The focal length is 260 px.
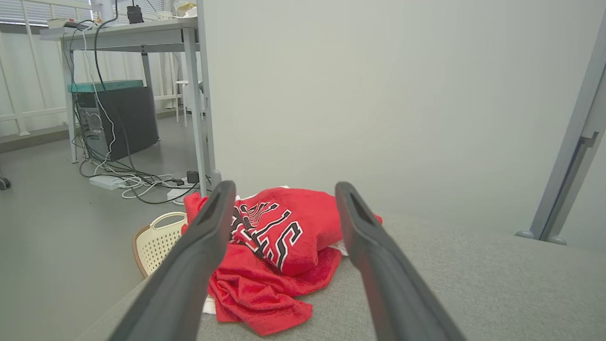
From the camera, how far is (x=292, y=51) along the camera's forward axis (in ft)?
2.433

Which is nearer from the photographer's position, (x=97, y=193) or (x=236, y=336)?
(x=236, y=336)

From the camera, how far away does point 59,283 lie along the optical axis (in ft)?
2.585

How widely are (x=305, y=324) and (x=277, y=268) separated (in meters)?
0.064

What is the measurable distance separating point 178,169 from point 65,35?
91.1 centimetres

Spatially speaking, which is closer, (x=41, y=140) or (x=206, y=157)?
(x=206, y=157)

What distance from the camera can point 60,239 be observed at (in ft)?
3.211

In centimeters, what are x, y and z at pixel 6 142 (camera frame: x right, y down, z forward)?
(-233.3, -22.4, 185.3)

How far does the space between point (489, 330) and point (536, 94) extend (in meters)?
0.564

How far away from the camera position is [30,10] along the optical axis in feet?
6.140

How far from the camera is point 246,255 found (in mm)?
294

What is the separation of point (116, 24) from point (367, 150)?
1221 millimetres

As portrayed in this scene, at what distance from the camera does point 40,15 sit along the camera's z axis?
1936mm

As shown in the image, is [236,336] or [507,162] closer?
[236,336]

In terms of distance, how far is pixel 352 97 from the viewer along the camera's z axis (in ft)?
2.368

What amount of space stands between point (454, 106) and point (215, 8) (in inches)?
28.81

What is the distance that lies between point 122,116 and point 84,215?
801 millimetres

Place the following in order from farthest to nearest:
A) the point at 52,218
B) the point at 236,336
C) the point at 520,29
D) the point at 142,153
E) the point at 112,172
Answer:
the point at 142,153, the point at 112,172, the point at 52,218, the point at 520,29, the point at 236,336

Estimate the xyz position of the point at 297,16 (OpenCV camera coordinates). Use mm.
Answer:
(-15, -419, 706)

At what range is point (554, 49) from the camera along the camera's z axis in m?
0.538

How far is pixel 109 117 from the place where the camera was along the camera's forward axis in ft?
5.176

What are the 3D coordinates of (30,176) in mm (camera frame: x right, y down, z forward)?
(-1699, 34, 1497)

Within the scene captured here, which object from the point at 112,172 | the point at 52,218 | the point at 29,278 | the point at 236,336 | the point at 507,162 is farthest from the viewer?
the point at 112,172
